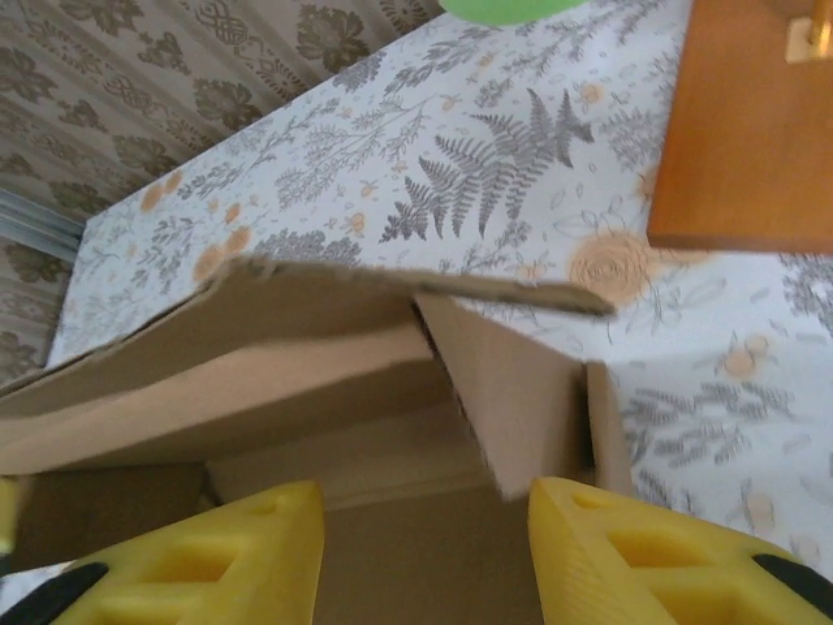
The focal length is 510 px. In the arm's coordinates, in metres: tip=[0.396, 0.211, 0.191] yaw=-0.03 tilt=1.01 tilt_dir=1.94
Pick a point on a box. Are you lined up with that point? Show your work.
Box: pixel (354, 380)
Spot straight below the gripper: (632, 533)
Offset right in the picture ~ -0.062 m
Offset up in the picture ~ 0.051 m
Picture right, in the arm's axes = (cos(yaw), sin(yaw)) = (cos(-0.03), sin(-0.03)) = (1.000, -0.030)
Picture up, in the arm's axes = (-sin(yaw), cos(yaw)) = (0.030, 1.000)
Move = offset right * picture right + offset up * picture up = -0.062 * (1.000, -0.030) + 0.051 * (0.030, 1.000) = (-0.060, 0.053) m
Goal = tip + move = (0.396, 0.211) + (-0.060, 0.053) = (0.336, 0.264) m
Length of the move = sqrt((-0.060)**2 + 0.053**2) = 0.080 m
Lined up (within 0.02 m)? 0.080 >= 0.02, so no
